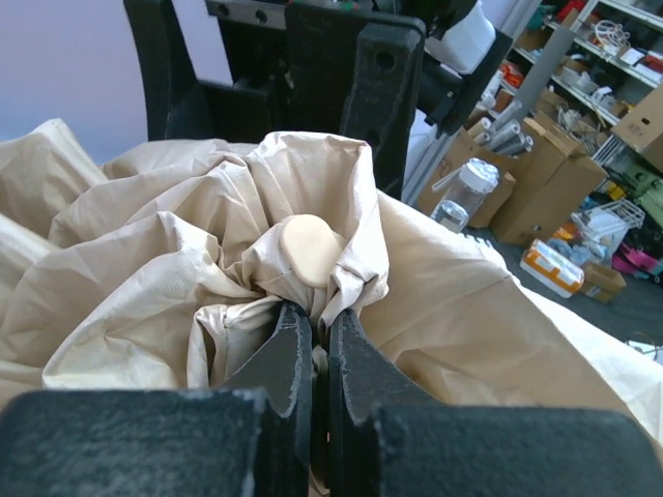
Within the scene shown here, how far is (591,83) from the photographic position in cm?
428.3

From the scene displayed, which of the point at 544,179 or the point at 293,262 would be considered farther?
the point at 544,179

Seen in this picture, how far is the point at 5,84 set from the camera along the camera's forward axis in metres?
0.674

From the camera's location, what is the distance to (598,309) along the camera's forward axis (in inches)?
114.30

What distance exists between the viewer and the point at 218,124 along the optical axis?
25.3cm

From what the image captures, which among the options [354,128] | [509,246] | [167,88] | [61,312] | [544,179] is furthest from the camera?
[509,246]

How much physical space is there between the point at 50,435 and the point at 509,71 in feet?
15.850

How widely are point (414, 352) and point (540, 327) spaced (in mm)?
40

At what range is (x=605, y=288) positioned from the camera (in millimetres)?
3030

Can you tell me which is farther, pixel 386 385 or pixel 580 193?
pixel 580 193

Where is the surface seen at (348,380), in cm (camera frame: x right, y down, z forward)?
(0.3, 2.4, 8.1)

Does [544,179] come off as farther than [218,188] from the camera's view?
Yes

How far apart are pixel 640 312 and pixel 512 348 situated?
12.086ft

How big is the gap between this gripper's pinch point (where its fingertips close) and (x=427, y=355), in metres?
0.040

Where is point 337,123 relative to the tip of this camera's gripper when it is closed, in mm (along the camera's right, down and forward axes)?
(6, -79, 68)

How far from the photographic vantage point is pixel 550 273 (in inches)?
113.30

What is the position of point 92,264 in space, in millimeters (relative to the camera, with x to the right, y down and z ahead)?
(-80, 5, 148)

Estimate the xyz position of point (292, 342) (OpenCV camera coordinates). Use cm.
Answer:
(-0.9, 2.1, 10.1)

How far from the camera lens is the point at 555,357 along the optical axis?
142 millimetres

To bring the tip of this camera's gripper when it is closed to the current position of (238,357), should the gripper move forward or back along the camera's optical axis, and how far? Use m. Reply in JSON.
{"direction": "back", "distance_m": 0.026}

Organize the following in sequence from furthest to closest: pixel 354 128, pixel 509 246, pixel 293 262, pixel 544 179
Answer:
pixel 509 246 > pixel 544 179 > pixel 354 128 > pixel 293 262

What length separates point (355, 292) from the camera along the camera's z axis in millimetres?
120

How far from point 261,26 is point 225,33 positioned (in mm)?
27

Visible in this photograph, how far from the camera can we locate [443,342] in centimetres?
14.9

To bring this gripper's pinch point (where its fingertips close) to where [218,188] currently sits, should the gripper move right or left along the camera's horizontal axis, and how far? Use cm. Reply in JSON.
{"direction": "left", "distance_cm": 3.2}

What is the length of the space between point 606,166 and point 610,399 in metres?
4.387

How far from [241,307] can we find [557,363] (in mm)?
101
